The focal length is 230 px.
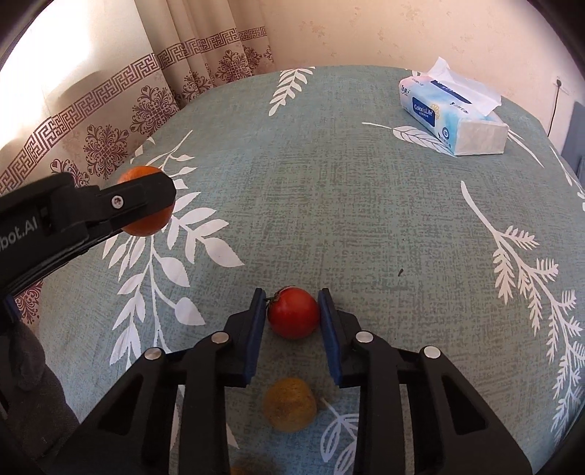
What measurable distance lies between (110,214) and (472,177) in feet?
0.83

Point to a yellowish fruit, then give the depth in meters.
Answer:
(289,405), 0.078 meters

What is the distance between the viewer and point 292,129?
9.35 inches

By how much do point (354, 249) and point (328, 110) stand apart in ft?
0.67

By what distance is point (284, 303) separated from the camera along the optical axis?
0.362 ft

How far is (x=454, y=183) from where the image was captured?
0.15 metres

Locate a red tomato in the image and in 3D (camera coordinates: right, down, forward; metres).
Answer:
(293,317), at (0.002, 0.039, 0.107)

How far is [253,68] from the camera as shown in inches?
29.25

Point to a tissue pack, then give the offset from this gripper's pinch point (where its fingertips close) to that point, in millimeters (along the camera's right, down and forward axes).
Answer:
[453,116], offset (151, -151, 15)

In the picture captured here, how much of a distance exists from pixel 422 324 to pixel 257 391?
0.10 metres

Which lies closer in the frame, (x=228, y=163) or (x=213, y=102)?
(x=228, y=163)

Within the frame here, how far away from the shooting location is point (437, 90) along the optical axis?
17.2cm

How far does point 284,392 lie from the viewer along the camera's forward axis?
0.274 feet

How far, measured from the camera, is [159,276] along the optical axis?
15.9cm

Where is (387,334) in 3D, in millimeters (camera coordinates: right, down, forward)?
(53, 52, 107)

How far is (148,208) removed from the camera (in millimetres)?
87

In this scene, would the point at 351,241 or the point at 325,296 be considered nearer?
the point at 325,296

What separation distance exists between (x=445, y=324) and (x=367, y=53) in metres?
1.01

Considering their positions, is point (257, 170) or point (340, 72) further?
point (340, 72)

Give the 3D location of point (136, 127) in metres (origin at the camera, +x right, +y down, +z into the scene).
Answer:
(-0.345, -0.254, 0.373)
